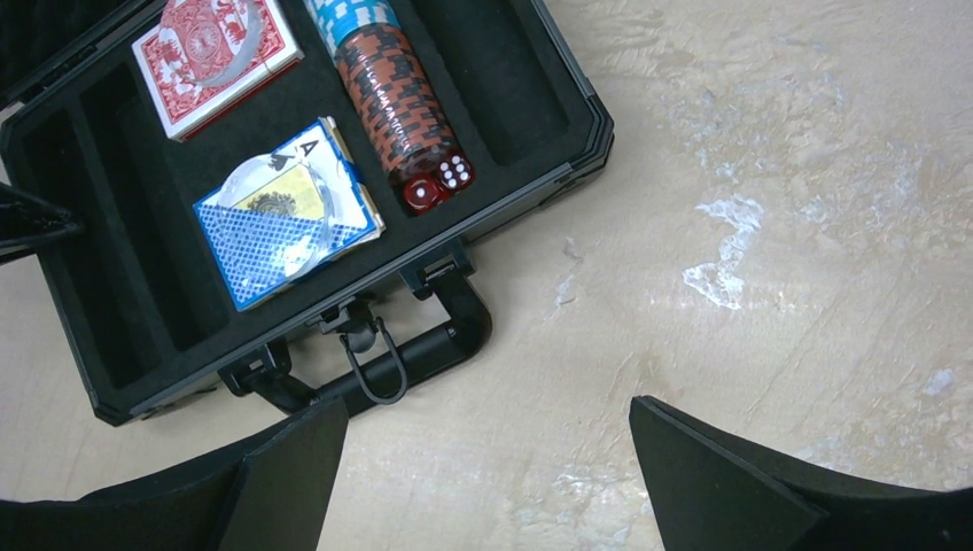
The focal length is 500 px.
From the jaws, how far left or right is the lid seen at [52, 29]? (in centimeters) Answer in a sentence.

The lateral offset of the lid seen at [52, 29] from the gripper fingertips is 25.7 centimeters to the left.

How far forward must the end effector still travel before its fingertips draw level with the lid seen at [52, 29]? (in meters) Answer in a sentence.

The forward offset of the lid seen at [52, 29] from the gripper's fingertips along the tool axis is 0.236 meters.

